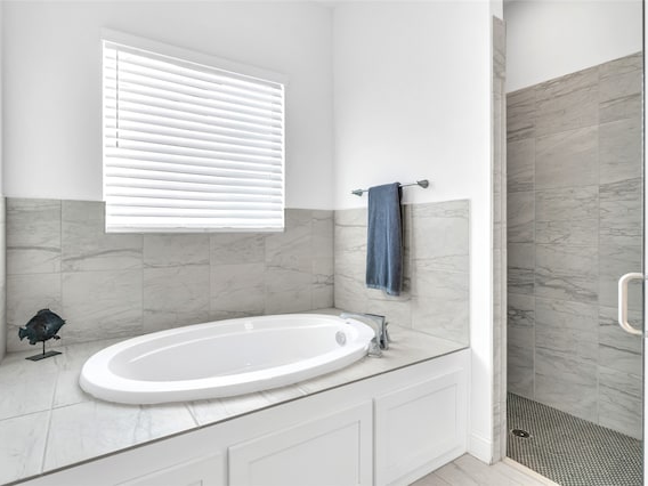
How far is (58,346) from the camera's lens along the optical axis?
2.00m

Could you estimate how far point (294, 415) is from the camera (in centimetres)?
141

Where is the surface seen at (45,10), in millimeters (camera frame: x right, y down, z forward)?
(-1457, -1213, 1945)

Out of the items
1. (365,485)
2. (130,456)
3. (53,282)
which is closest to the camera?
(130,456)

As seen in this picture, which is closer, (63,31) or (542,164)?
(63,31)

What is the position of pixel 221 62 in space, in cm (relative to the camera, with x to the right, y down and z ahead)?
(-67, -119, 246)

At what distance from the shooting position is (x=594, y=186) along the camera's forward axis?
2.24 meters

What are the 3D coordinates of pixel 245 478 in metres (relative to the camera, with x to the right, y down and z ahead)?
(-0.27, 0.81, 1.29)

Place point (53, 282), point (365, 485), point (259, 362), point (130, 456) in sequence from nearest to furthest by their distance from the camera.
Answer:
point (130, 456), point (365, 485), point (53, 282), point (259, 362)

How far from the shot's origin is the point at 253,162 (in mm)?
2640

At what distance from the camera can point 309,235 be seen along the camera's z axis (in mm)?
2872

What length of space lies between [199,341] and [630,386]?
2417 mm

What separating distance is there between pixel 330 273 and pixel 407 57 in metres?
1.60

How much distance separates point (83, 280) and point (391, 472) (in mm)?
1855

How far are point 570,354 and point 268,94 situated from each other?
2.64 m

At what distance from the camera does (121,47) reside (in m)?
2.15

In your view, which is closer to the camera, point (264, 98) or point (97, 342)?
point (97, 342)

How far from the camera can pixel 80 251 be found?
2.04 meters

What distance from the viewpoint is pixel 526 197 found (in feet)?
8.47

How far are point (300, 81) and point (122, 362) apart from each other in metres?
2.21

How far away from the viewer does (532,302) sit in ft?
8.46

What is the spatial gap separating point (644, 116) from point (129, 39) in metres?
2.52

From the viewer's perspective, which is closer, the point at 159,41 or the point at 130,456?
the point at 130,456
